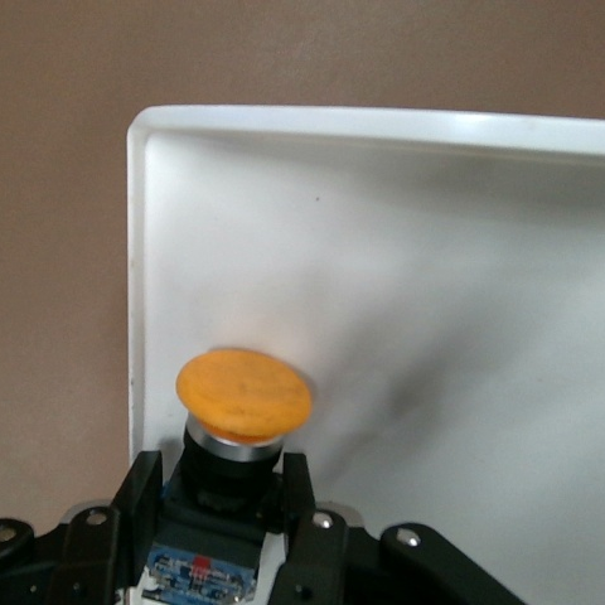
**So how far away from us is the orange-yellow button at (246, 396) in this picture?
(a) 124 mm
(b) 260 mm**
(a) 124 mm

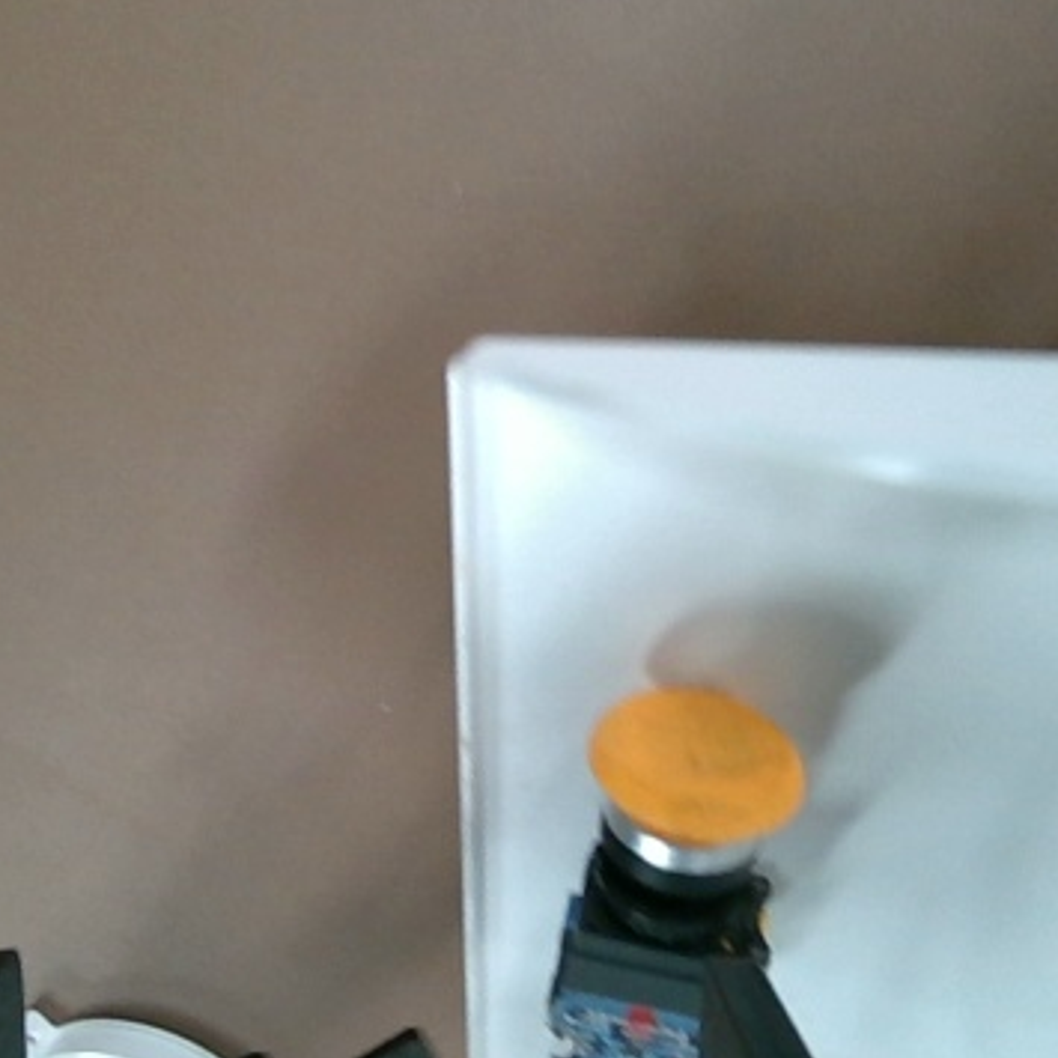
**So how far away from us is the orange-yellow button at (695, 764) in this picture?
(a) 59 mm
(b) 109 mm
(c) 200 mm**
(c) 200 mm

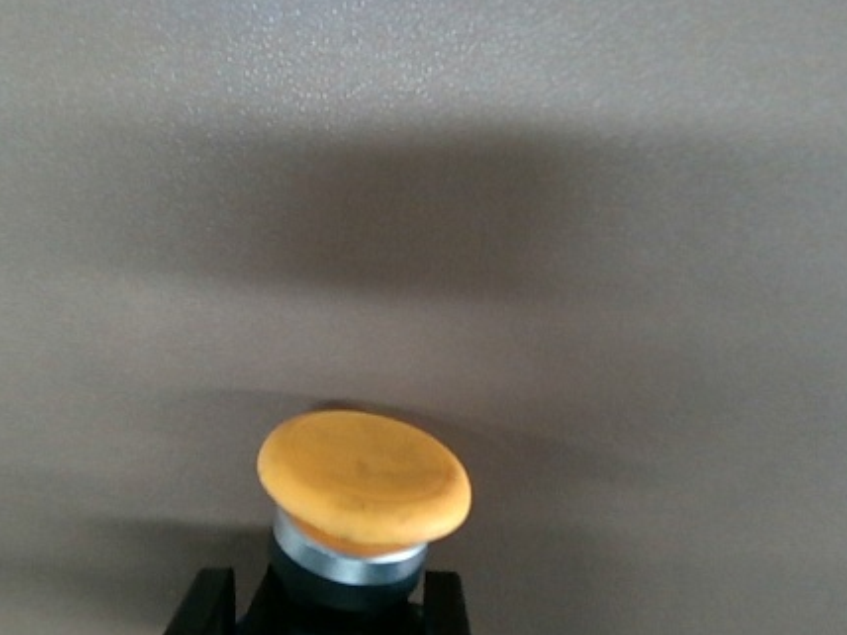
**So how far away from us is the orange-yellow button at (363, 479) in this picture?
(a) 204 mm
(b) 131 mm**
(b) 131 mm

